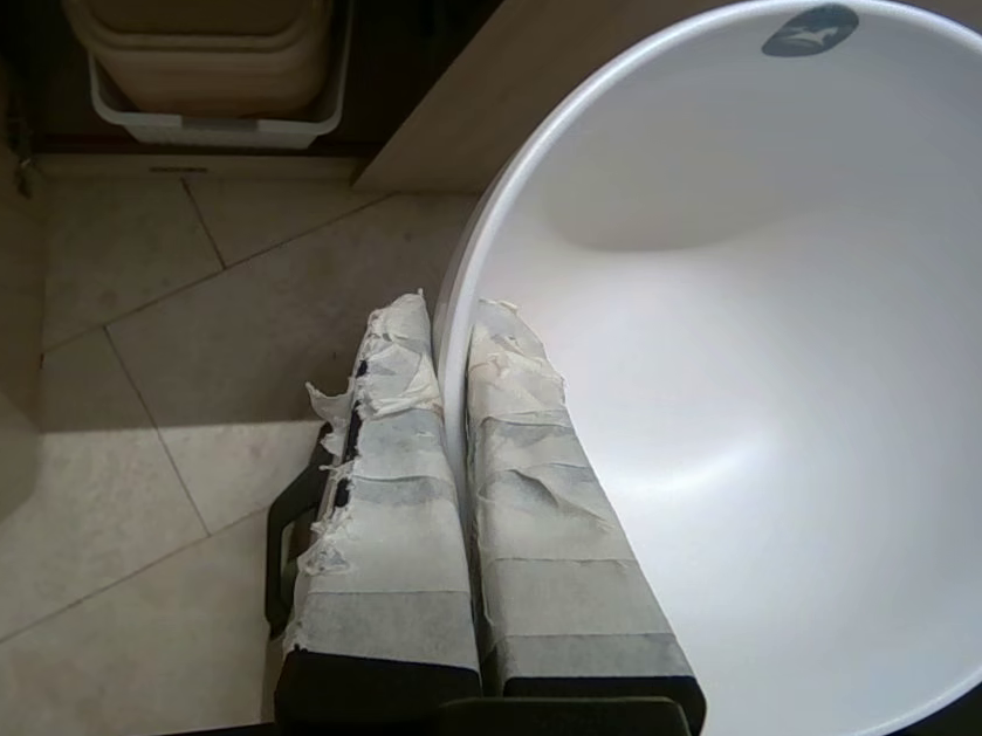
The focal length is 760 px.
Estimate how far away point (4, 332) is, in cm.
83.5
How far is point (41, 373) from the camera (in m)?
1.033
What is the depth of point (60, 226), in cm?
102.5
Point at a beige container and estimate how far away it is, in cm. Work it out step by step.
Position in the image: (198, 18)
Edge pixels: (70, 21), (329, 38)
Apparent size = sqrt((329 - 70)**2 + (38 - 21)**2) = 260 px
Real size ~ 23.0 cm
Depth = focal length * real size / apparent size = 760 * 23.0 / 260 = 67.2 cm
